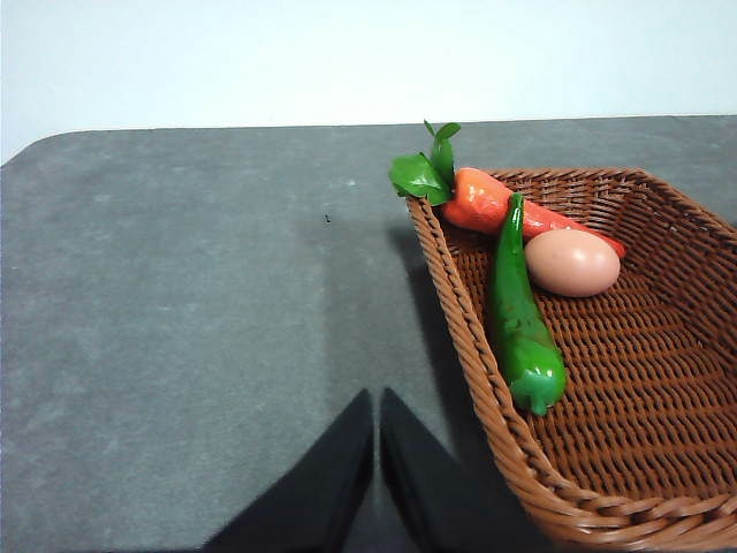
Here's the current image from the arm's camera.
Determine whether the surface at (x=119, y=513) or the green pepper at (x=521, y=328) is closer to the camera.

That would be the surface at (x=119, y=513).

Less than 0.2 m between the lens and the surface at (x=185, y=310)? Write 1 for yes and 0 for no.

0

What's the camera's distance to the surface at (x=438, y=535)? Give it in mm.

68 mm from the camera.

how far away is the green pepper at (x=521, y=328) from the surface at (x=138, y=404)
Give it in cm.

approx 20.8 cm

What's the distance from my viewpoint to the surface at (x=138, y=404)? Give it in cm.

Depth: 28.3 cm.

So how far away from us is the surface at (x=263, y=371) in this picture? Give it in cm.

Roughly 30.6 cm.

